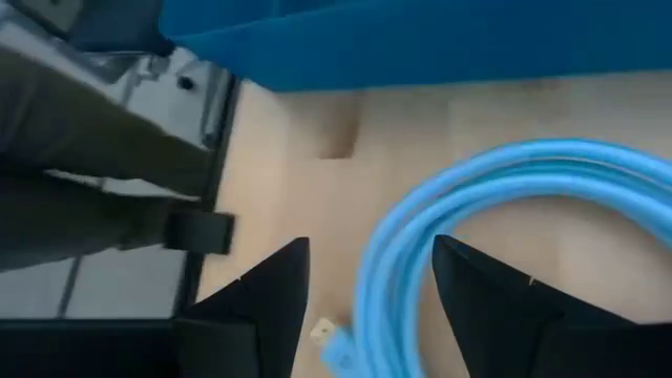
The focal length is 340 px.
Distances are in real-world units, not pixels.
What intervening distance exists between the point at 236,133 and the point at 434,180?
0.468 ft

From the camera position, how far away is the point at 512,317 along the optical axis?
6.5 centimetres

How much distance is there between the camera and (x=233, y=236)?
0.691 feet

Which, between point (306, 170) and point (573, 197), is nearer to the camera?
point (573, 197)

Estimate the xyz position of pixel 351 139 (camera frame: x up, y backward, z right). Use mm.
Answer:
(29, -188, 7)

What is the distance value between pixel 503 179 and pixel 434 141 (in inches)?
1.66

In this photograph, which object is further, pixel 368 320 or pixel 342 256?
pixel 342 256

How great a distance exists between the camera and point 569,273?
0.130m

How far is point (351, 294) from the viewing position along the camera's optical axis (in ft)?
0.551

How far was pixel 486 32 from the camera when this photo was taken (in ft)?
0.424

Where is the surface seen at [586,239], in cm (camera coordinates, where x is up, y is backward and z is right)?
(-1.8, -13.0, 9.6)

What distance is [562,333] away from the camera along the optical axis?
0.174 feet

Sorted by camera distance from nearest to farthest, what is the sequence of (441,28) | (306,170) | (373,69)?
1. (441,28)
2. (373,69)
3. (306,170)

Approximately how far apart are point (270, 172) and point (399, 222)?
9.3 cm

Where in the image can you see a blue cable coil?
[504,210]

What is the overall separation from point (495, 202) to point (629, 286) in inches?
2.09

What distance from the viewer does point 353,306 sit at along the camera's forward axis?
0.166 metres

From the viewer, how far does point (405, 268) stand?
0.150 m
